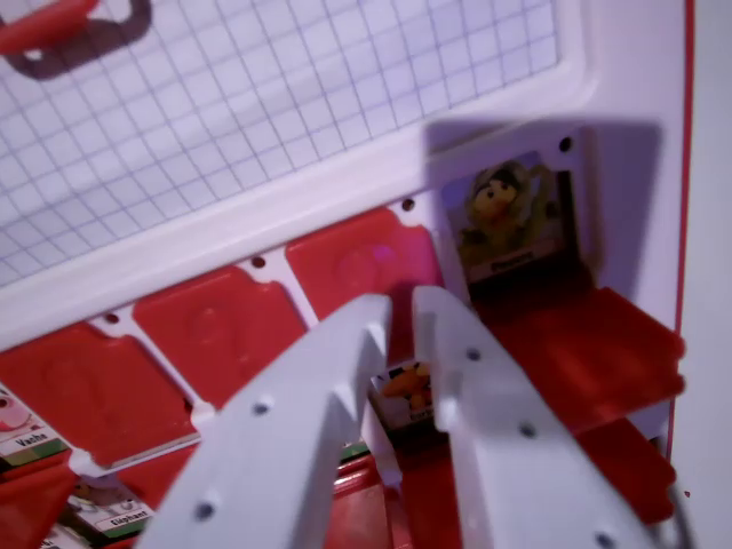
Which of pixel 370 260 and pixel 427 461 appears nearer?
pixel 370 260

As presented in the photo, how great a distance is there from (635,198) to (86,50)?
9.6 cm

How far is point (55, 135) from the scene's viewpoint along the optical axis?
0.06 metres

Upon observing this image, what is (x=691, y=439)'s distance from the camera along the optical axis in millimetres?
139

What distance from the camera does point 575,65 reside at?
65mm

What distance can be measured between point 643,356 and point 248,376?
0.244 feet

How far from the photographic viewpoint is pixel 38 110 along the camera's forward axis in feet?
0.20

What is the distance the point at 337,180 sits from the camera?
70 mm

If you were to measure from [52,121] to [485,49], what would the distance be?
7.0cm

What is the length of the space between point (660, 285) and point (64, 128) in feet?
0.38

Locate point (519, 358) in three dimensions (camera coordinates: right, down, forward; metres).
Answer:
(0.028, 0.018, 0.073)

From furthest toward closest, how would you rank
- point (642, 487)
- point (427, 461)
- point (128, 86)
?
point (427, 461)
point (642, 487)
point (128, 86)

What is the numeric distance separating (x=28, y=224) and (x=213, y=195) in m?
0.03

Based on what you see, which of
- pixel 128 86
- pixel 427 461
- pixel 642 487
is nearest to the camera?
pixel 128 86

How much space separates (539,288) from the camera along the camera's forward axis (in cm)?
8.7

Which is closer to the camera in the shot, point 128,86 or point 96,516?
point 128,86

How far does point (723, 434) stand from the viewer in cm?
13.8

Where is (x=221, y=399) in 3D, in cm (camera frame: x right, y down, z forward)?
(-3.2, 3.1, 8.8)

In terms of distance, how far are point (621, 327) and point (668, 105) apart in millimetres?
39

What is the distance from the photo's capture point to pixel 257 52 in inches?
2.40

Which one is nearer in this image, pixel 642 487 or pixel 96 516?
pixel 642 487

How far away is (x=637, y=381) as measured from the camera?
0.06m

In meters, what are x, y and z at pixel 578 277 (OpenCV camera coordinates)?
(0.045, 0.004, 0.085)
